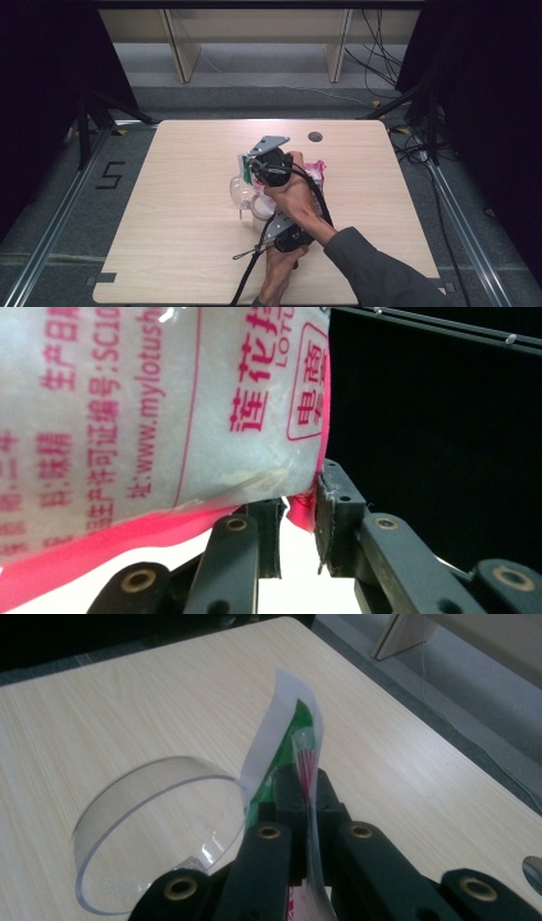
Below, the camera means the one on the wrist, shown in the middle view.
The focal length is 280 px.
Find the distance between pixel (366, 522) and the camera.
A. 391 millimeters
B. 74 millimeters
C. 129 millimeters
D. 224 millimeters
B
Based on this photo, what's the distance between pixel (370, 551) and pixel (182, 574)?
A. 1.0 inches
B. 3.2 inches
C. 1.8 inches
C
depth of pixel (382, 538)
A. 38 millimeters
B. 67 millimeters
B
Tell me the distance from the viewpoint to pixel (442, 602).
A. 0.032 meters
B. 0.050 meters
B
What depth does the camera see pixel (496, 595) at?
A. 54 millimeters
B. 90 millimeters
A
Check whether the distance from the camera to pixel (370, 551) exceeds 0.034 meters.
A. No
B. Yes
B
